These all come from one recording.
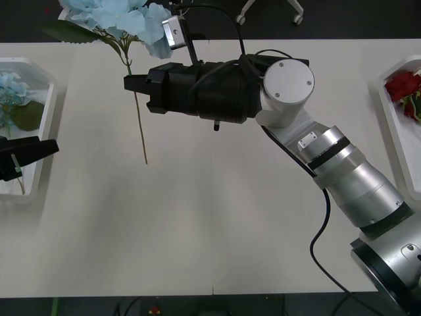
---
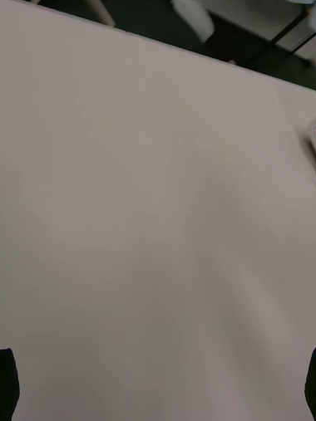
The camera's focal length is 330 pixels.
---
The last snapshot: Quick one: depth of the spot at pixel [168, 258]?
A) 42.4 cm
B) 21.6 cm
A) 42.4 cm
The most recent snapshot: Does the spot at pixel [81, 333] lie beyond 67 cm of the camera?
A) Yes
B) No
B) No
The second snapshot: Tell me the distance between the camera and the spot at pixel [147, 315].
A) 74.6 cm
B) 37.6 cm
B) 37.6 cm
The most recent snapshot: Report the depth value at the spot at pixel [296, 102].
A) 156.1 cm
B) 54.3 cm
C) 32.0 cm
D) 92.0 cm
D) 92.0 cm
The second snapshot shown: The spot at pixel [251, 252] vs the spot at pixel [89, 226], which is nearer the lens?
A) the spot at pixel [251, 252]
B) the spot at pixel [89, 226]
B) the spot at pixel [89, 226]
